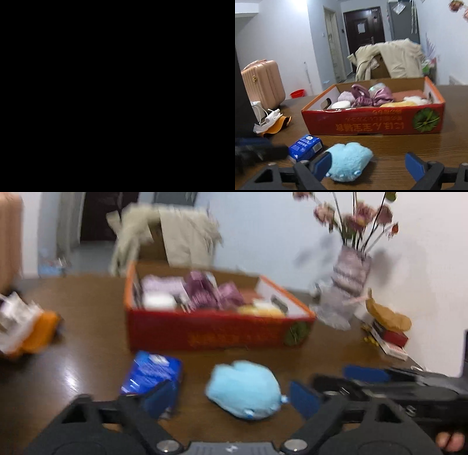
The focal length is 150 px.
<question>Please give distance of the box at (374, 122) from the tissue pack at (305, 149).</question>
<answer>About 6.1 inches.</answer>
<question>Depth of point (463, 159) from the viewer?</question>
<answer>About 7.4 inches.</answer>
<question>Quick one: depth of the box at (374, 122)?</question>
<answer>About 12.1 inches.</answer>
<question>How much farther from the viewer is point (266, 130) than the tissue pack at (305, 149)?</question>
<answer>About 5.9 inches.</answer>
